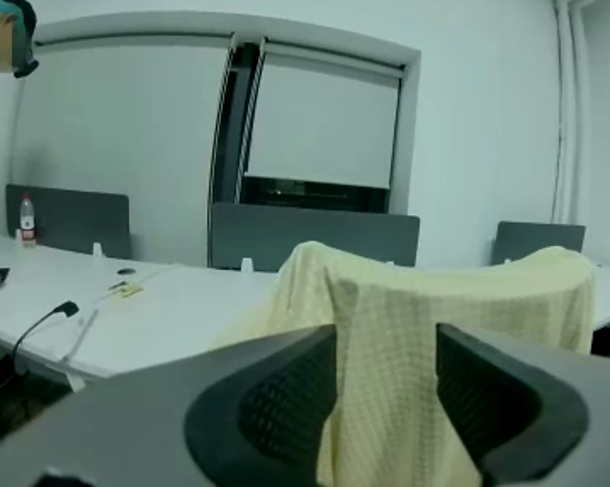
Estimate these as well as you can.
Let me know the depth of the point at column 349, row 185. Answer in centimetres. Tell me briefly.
I'd estimate 118.8cm.

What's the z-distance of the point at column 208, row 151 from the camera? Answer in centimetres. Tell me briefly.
I'd estimate 107.8cm.

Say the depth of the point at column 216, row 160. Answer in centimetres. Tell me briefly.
Its depth is about 116.1cm.

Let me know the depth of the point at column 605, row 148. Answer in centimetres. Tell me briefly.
Estimated at 78.1cm.

